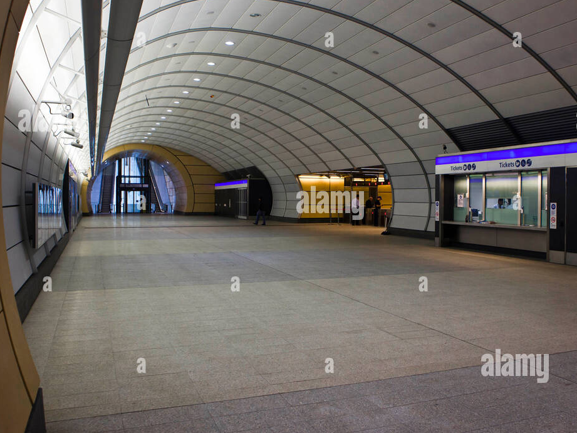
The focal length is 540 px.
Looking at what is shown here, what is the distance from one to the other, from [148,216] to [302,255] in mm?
41480

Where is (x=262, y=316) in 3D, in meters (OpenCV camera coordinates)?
(-0.41, 1.59, 8.51)

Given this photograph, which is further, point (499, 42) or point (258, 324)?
point (499, 42)

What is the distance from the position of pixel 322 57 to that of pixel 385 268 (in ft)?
34.1

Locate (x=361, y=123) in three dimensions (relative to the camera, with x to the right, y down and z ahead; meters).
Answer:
(3.74, -4.69, 27.18)

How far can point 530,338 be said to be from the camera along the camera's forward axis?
22.7ft

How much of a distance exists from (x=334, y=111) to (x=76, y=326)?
69.4 feet

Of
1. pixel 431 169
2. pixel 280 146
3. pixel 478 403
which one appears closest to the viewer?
pixel 478 403

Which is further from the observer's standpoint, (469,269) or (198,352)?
(469,269)

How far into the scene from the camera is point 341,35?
18701mm

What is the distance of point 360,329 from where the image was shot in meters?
7.53

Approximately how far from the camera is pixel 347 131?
29.3 m

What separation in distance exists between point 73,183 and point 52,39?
900 inches

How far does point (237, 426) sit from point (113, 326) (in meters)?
4.29

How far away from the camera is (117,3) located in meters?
7.55

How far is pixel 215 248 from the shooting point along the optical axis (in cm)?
2039

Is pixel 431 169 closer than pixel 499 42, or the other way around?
pixel 499 42

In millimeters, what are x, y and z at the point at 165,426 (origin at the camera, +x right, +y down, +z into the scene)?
(-974, 1675, 4326)

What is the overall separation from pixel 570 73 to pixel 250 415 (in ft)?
48.6

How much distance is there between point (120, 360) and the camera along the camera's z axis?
6.26 m

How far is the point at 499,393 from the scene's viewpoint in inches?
193

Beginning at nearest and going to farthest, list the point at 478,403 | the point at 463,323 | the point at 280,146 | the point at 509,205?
the point at 478,403, the point at 463,323, the point at 509,205, the point at 280,146

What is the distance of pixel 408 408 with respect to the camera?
458 centimetres
